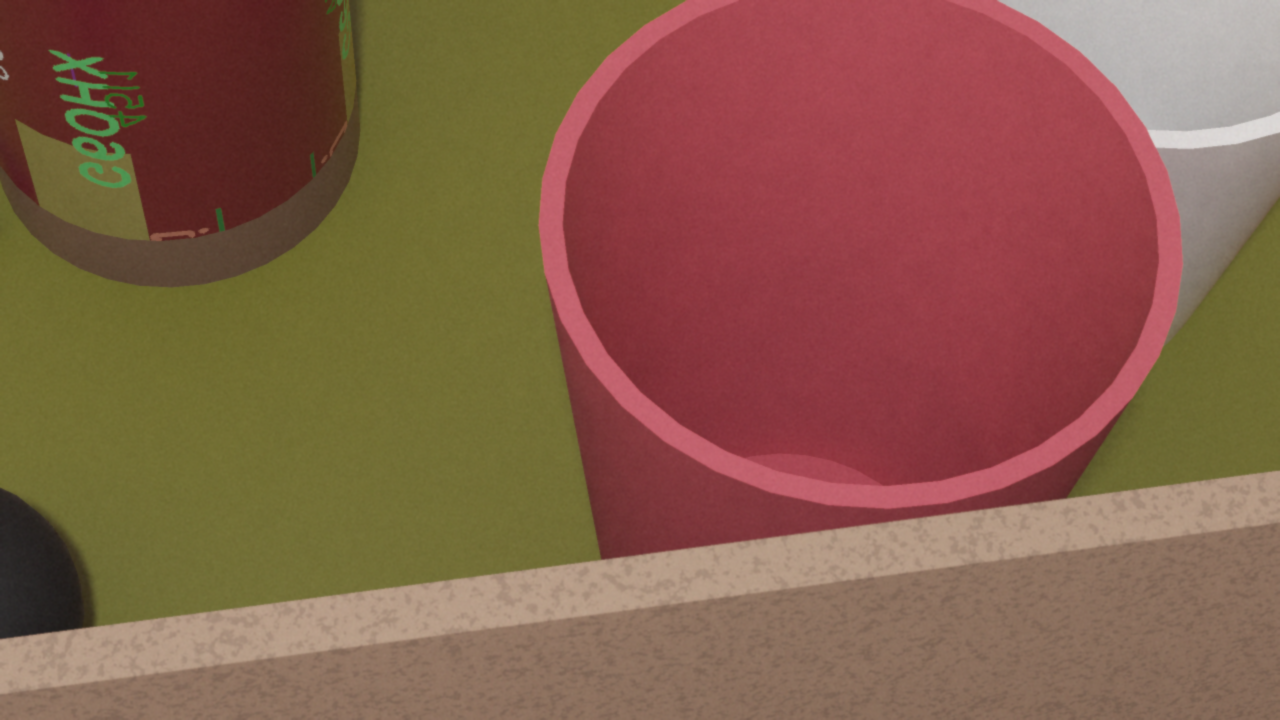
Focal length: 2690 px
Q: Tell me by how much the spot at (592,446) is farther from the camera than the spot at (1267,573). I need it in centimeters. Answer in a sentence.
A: The front-to-back separation from the spot at (1267,573) back to the spot at (592,446) is 8.8 cm.
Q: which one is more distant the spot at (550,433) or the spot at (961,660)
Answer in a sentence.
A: Between the spot at (550,433) and the spot at (961,660), the one lying at greater depth is the spot at (550,433).
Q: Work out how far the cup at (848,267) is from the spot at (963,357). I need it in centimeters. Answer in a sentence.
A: The direct distance between the cup at (848,267) and the spot at (963,357) works out to 2.2 cm.
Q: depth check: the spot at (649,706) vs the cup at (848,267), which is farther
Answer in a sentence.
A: Given the spot at (649,706) and the cup at (848,267), the farther one from the lens is the cup at (848,267).
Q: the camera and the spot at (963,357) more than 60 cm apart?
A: no
